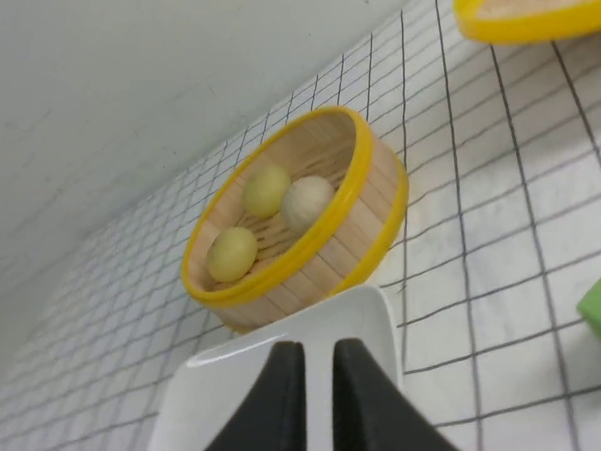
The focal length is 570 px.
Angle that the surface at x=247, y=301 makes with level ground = 87°
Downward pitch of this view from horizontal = 28°
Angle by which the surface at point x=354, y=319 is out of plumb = 60°
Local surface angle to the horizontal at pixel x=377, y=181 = 88°
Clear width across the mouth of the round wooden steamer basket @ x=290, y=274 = 20.2 cm
